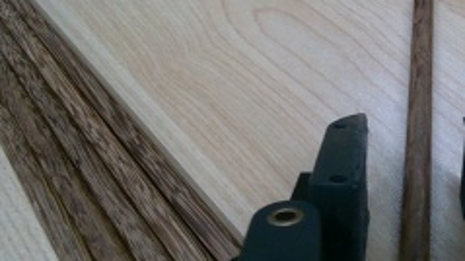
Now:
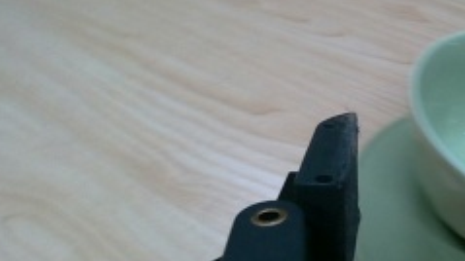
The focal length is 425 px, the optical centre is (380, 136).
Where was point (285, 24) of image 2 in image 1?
out of view
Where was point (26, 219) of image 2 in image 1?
[278, 14]
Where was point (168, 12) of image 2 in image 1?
out of view
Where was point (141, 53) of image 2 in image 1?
out of view
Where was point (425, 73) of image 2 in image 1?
out of view
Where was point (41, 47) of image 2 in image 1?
out of view
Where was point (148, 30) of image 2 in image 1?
out of view
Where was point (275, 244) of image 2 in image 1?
on the gripper
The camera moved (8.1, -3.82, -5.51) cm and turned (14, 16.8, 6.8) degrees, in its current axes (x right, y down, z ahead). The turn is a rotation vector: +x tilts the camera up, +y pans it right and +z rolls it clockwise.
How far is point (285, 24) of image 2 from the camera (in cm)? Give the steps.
Same point in image 1: out of view, so can't triangulate
Estimated depth ≈ 33.0 cm
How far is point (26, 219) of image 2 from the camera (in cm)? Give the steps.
Same point in image 1: (278, 14)
Lens distortion: small
Without the rotation = (278, 14) rotated by (-14, -16.8, -6.8) degrees = (129, 135)
Disparity in x = 129 - 26 = 103 px
Pixels from centre = 129 - 380 = -251 px
Depth = (focal length × move right - pixels from centre × move ahead) / disparity = (425 × 8.1 - (-251) × (-5.51)) / 103 = (3442.5 - 1383.01) / 103 = 2059.49 / 103 = 20.0 cm
